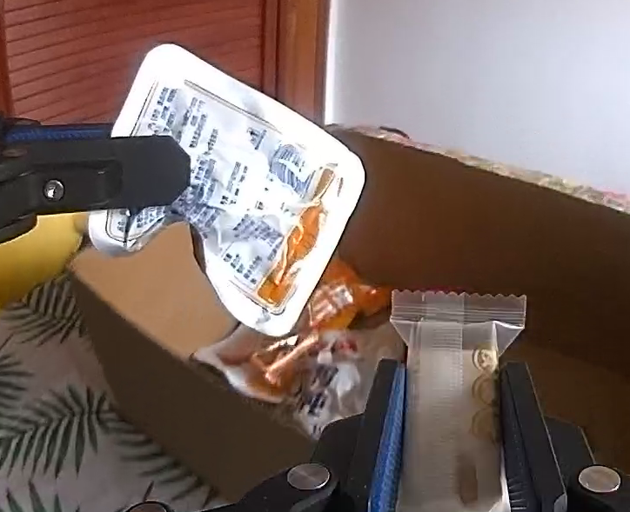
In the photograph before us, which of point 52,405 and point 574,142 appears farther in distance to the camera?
point 574,142

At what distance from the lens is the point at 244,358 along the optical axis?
1.149 ft

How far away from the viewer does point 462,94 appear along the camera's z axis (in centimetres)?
203.6

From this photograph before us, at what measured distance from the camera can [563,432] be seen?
0.286ft

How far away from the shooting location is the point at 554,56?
5.668ft

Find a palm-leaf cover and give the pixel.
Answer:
(3, 496)

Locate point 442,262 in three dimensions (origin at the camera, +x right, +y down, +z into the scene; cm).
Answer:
(9.5, 0.5, 39.4)

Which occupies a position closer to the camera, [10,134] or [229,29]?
[10,134]

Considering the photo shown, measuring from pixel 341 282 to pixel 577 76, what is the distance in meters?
1.719

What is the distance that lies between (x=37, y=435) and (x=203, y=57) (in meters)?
0.963

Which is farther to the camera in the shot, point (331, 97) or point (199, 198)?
point (331, 97)

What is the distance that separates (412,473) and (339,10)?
2.390 meters

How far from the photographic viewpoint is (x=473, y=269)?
1.242 ft

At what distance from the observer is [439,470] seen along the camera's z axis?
3.96 inches

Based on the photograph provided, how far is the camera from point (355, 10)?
216.3 centimetres

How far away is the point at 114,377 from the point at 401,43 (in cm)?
209.7

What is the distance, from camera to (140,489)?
0.940 feet

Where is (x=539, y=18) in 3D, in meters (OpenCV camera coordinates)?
(0.783, -0.880, 1.700)

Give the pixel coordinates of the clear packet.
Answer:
(460,418)

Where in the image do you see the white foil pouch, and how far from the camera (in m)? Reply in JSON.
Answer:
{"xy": [243, 192], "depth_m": 0.168}
